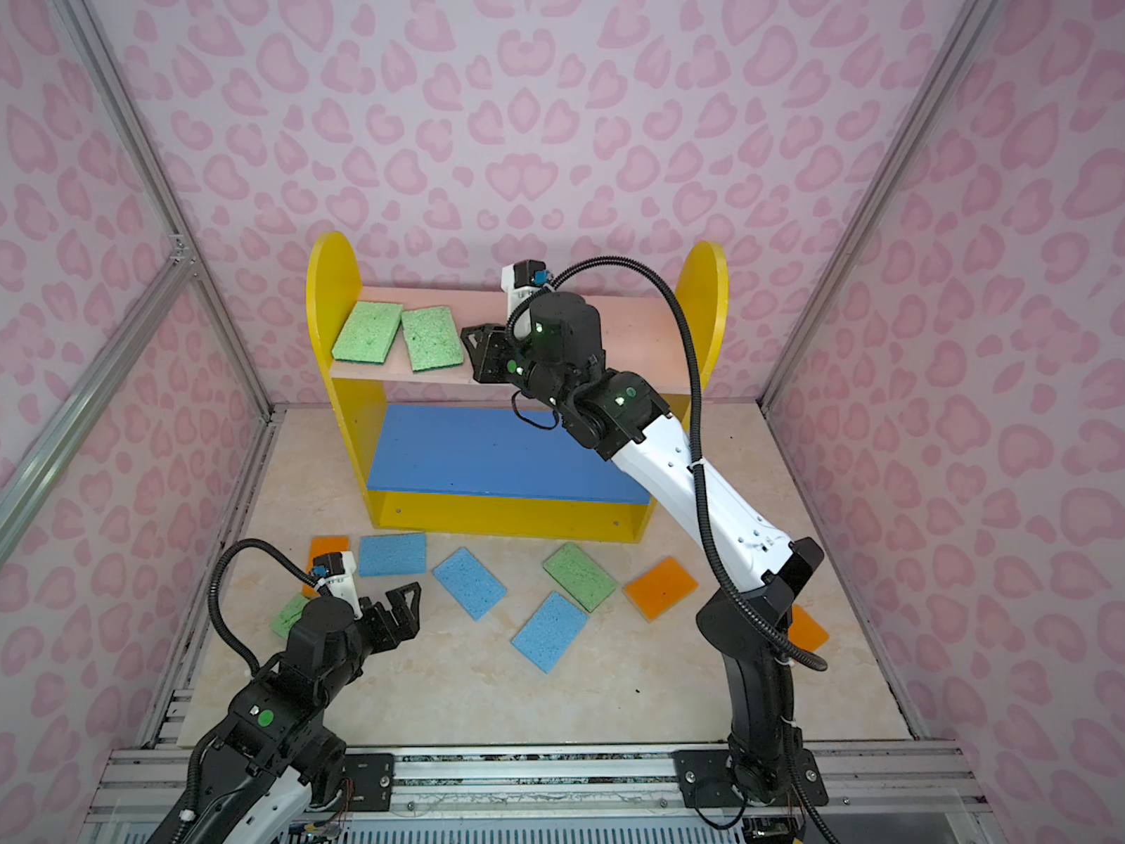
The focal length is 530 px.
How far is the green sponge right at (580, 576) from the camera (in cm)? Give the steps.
Endpoints: (554, 551), (605, 601)
Real span ~ 12.2 cm
Span in the image = sqrt((605 - 554)**2 + (601 - 551)**2) = 71 px
Depth = focal length * real span / span in the image = 530 * 12.2 / 71 = 91.1 cm
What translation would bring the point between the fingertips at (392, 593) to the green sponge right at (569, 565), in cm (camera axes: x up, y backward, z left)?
0.5, -16.6, -28.8
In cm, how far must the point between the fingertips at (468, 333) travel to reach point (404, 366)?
9.8
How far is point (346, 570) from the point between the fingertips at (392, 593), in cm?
11.2
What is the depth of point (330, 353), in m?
0.708
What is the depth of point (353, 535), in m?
1.000
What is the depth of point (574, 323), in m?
0.499
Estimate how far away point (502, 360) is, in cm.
62.1
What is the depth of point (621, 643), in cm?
88.2
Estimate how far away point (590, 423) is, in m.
0.517
